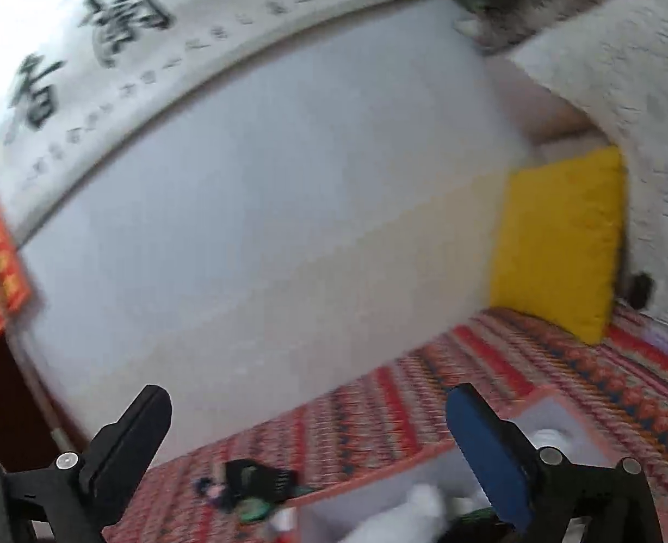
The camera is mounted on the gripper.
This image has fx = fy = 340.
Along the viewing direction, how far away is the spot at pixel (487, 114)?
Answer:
Estimated at 0.81 meters.
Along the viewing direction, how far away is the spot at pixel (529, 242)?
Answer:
Estimated at 0.71 meters.
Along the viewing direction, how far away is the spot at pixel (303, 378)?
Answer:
Estimated at 0.87 meters.
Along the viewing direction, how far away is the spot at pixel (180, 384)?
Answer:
Estimated at 0.86 meters.
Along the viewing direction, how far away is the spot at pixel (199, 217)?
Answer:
Estimated at 0.81 meters.
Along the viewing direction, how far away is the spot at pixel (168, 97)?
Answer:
Estimated at 0.76 meters.
